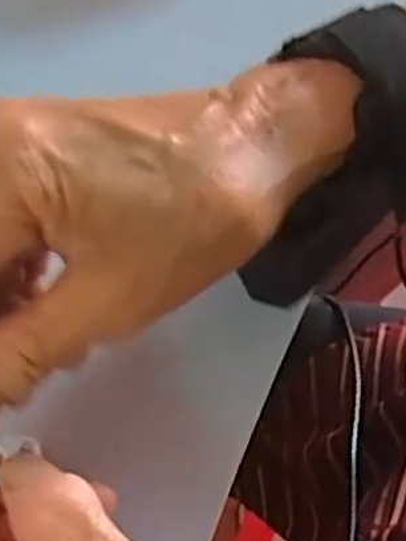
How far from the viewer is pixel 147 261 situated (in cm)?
20.2

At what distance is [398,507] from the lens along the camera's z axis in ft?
1.36

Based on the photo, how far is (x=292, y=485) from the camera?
1.636 ft

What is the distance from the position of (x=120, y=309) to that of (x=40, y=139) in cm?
4.6

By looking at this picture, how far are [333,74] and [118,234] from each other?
0.07 m

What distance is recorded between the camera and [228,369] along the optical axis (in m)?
0.29

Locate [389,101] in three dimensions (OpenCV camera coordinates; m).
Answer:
(0.047, -0.043, 0.226)

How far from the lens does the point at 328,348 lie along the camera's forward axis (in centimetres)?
49.4

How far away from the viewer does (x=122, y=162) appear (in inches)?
7.91

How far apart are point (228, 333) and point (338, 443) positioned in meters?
0.21

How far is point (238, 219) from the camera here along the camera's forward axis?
207 millimetres

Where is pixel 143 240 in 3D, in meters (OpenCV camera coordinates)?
(-0.015, -0.007, 0.201)

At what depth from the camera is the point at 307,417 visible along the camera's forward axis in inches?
19.87

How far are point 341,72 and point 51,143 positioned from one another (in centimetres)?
7.9

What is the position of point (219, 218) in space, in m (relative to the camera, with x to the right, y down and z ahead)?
(0.003, -0.012, 0.206)

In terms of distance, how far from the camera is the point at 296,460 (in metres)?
0.50
